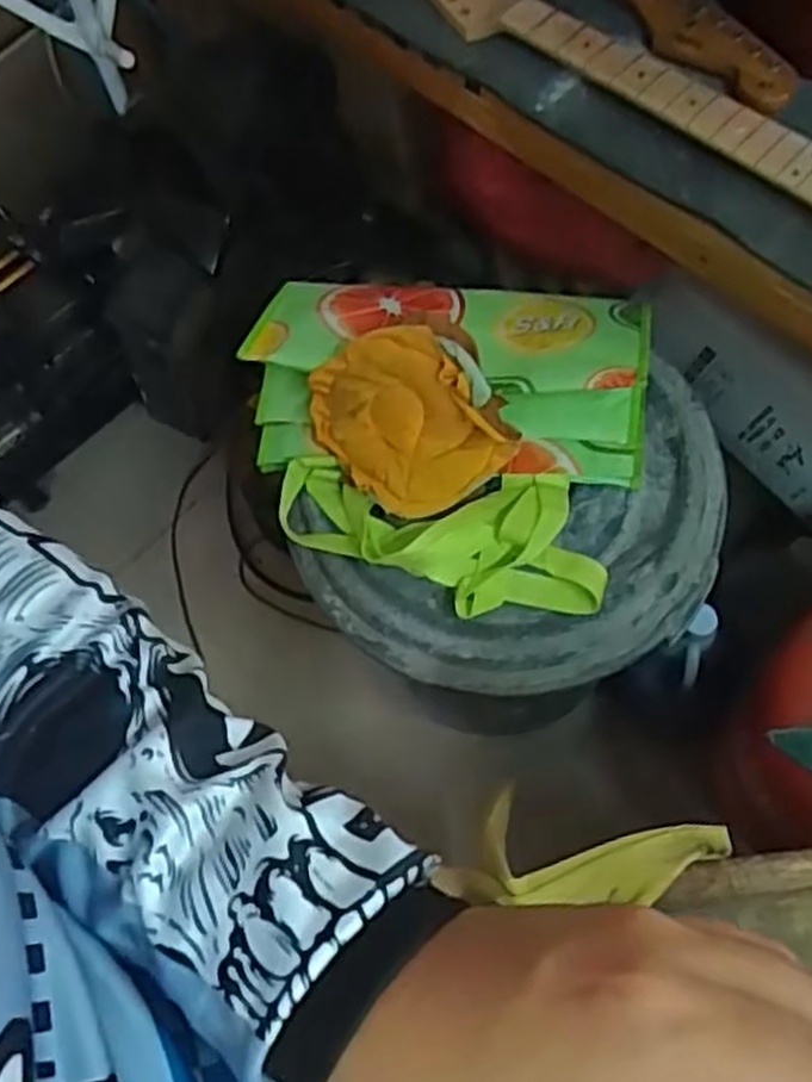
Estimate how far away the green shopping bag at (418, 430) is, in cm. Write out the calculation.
Edges: (256, 448), (643, 448)
Physical size ~ 36.6 cm
Apparent size = 643 - 256 = 387 px
Focal length ~ 900 px
Depth = focal length * physical size / apparent size = 900 * 36.6 / 387 = 85.1 cm
